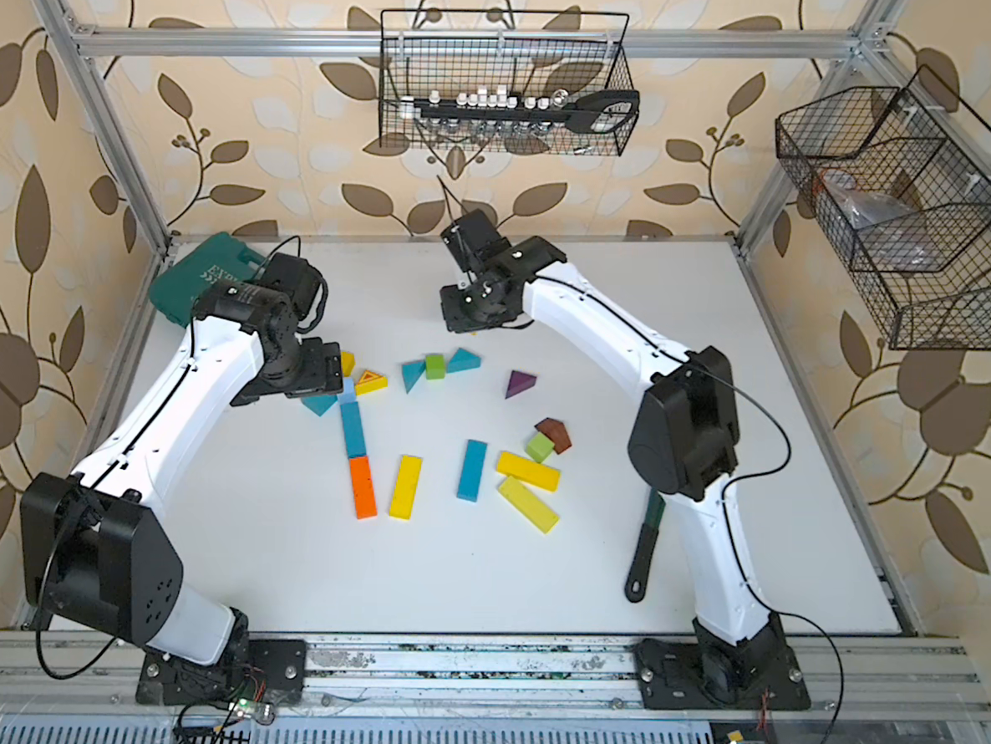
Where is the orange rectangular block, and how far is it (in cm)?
(363, 491), 90.1 cm
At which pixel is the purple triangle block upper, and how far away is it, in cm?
(518, 382), 100.0 cm
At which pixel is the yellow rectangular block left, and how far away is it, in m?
(405, 486), 0.904 m
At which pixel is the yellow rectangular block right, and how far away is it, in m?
(526, 470), 0.921 m
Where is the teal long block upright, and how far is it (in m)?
(471, 465), 0.928 m
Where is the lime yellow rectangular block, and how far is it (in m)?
(541, 516), 0.877 m
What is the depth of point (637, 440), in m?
0.591
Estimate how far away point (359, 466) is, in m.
0.921
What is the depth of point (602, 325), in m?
0.619
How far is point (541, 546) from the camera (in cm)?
86.2
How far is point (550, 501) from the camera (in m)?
0.899
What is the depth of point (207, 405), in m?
0.506
